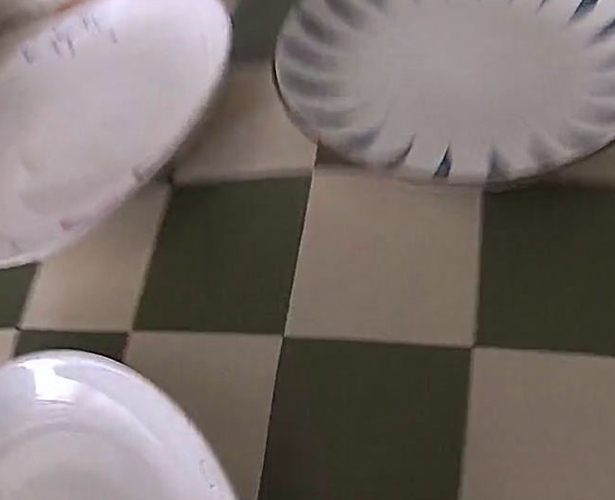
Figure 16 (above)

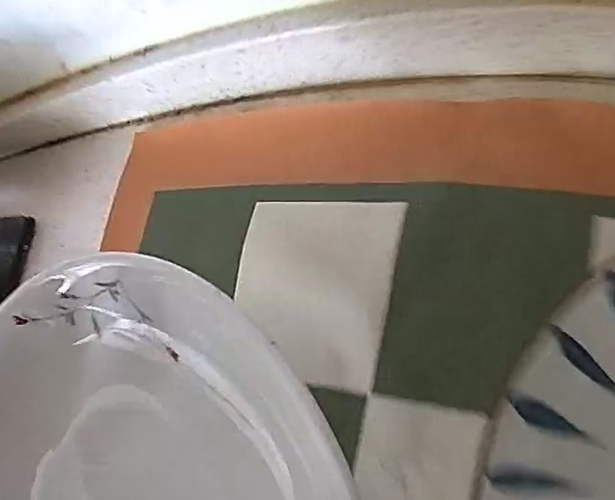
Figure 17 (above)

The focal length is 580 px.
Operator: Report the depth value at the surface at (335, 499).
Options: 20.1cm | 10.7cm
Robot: 10.7cm
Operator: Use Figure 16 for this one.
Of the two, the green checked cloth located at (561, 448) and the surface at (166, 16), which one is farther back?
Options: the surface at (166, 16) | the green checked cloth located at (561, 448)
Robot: the surface at (166, 16)
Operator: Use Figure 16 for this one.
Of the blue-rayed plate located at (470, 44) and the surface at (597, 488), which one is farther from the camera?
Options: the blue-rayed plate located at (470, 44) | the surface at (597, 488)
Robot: the blue-rayed plate located at (470, 44)
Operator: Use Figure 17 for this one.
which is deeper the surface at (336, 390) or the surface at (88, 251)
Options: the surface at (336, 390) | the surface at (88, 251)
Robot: the surface at (88, 251)
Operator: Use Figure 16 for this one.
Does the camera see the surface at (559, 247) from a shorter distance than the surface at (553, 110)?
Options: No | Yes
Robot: Yes
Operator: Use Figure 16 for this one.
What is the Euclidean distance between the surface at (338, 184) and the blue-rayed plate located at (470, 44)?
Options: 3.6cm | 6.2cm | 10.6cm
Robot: 10.6cm
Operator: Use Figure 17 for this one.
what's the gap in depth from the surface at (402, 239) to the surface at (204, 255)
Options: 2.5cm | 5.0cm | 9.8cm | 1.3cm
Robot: 5.0cm
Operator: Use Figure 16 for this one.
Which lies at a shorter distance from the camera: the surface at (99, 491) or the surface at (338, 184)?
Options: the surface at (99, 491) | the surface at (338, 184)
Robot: the surface at (99, 491)
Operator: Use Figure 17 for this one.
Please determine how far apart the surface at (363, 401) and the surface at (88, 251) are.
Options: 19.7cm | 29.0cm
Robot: 19.7cm
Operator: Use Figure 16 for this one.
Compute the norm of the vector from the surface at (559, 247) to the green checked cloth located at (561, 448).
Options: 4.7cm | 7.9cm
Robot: 7.9cm
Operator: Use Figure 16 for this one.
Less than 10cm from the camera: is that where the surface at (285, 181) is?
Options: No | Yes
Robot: No
